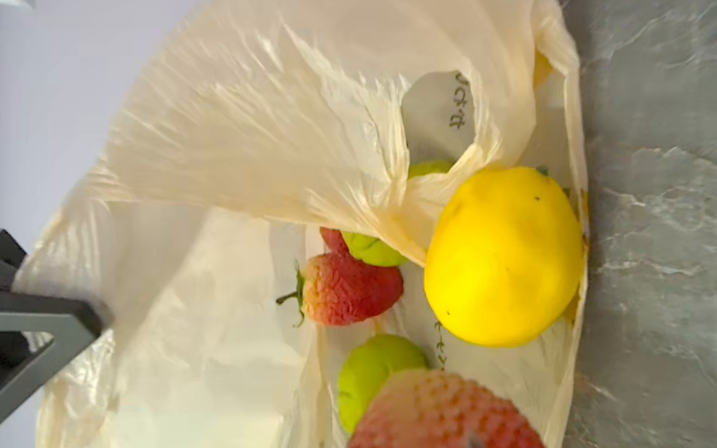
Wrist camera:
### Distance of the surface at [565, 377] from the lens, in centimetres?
Looking through the camera, the surface at [565, 377] is about 25.3 cm away.

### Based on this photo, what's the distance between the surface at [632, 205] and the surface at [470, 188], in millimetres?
The straight-line distance between the surface at [632, 205] and the surface at [470, 188] is 70 mm.

